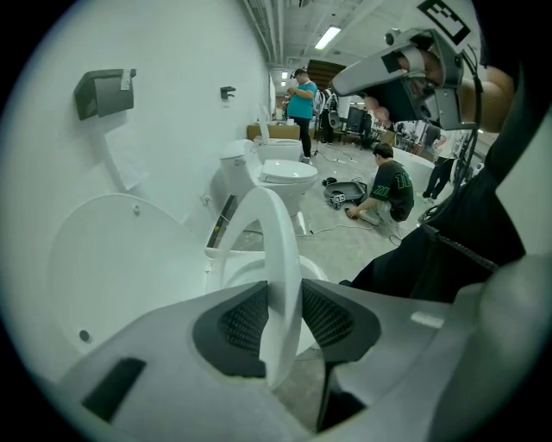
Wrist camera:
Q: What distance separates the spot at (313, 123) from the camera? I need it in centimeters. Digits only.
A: 330.2
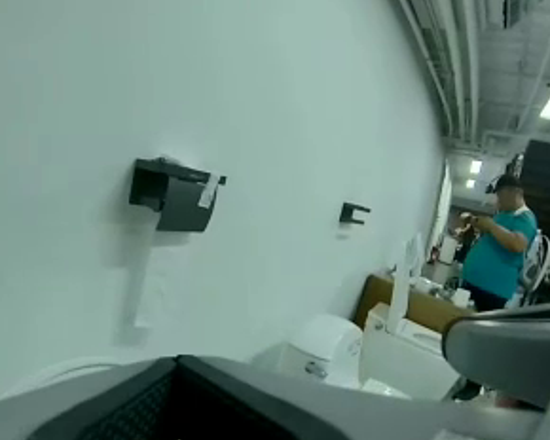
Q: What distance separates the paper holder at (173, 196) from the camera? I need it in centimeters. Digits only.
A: 52.3
